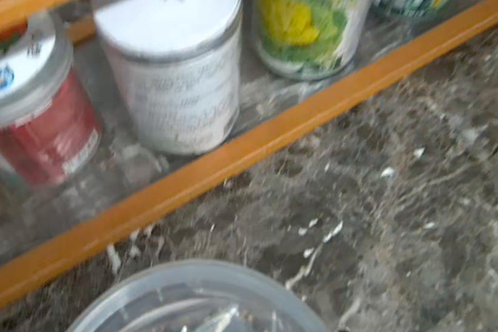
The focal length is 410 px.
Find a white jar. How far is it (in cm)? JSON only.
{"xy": [169, 12], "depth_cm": 21.4}
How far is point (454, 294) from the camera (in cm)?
23.8
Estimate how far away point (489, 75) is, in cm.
31.9
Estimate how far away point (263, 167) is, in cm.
29.3
